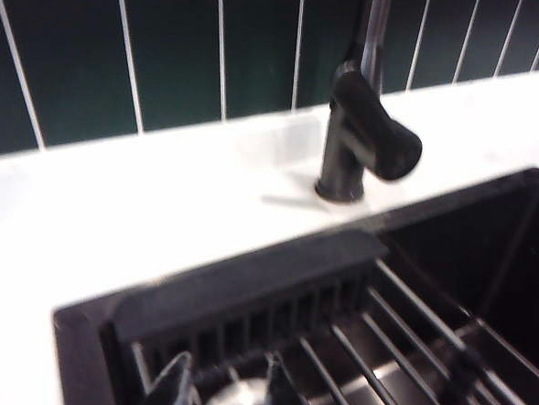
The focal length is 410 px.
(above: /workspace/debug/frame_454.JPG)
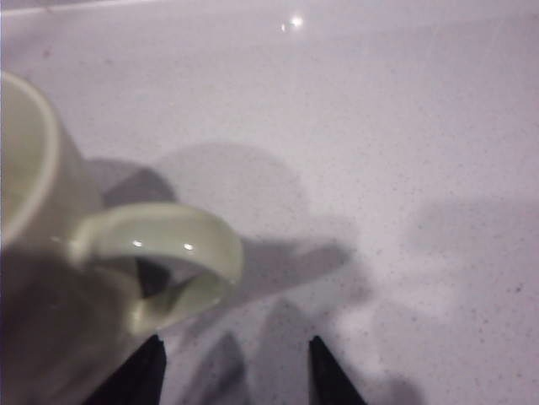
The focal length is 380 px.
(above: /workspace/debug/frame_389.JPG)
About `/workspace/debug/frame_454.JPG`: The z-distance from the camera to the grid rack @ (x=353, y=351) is 33.5 centimeters.
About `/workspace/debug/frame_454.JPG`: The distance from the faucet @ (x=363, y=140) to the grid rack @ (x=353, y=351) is 16.9 centimeters.
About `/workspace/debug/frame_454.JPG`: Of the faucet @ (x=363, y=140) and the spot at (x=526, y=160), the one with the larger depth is the spot at (x=526, y=160).
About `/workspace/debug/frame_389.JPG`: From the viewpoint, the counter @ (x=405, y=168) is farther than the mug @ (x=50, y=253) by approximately 12.3 centimeters.
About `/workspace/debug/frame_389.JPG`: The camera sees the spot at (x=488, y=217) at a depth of 18.5 centimeters.
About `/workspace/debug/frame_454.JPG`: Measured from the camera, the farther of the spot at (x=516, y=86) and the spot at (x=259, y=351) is the spot at (x=516, y=86).
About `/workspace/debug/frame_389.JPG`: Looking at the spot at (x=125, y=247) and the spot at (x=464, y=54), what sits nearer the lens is the spot at (x=125, y=247).
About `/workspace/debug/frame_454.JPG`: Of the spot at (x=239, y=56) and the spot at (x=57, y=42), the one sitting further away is the spot at (x=239, y=56).
